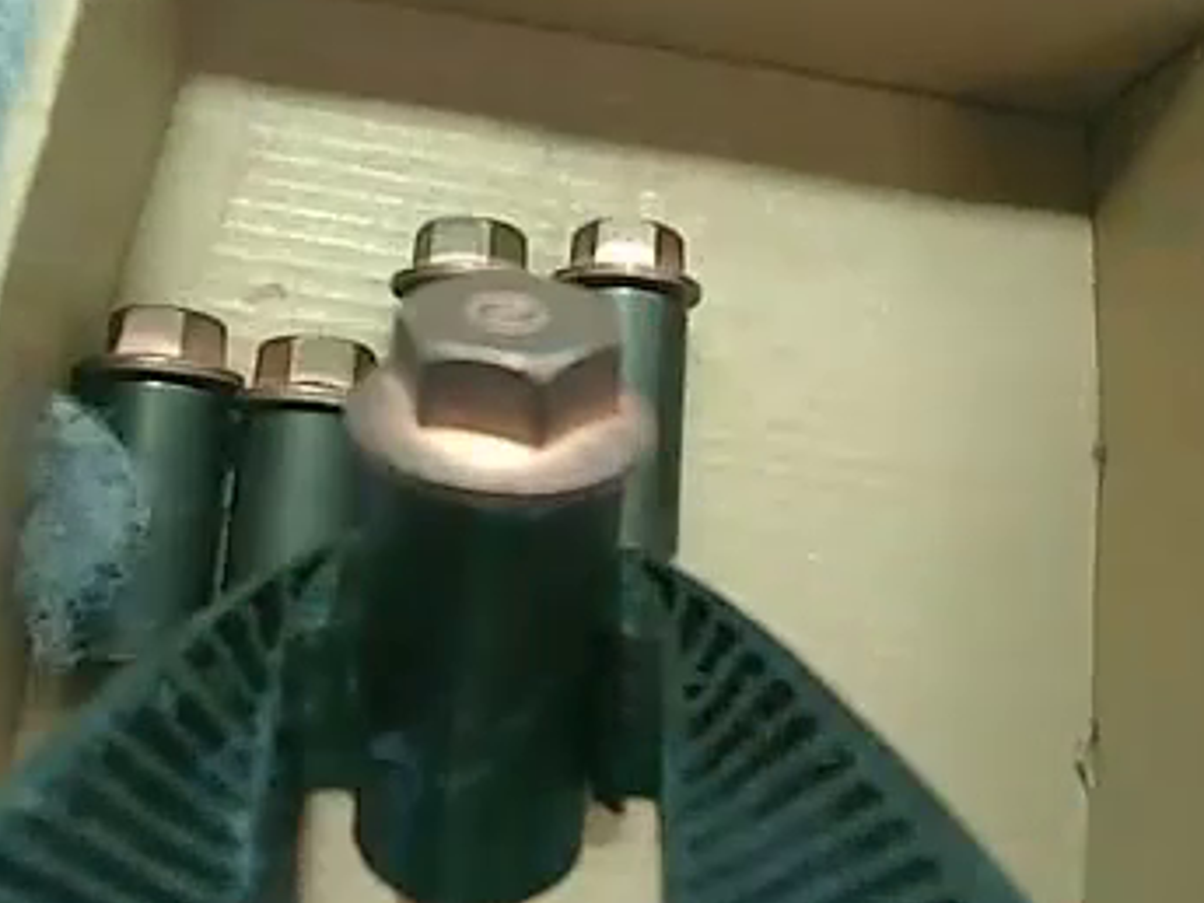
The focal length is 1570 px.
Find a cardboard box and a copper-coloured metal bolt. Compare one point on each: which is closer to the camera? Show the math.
Cardboard box: at (992, 176), depth: about 23.7 cm
Copper-coloured metal bolt: at (446, 239), depth: about 20.4 cm
Comparison: 20.4 < 23.7
Closer: copper-coloured metal bolt
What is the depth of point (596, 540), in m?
0.108
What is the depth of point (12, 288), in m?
0.165
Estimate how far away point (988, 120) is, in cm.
24.0
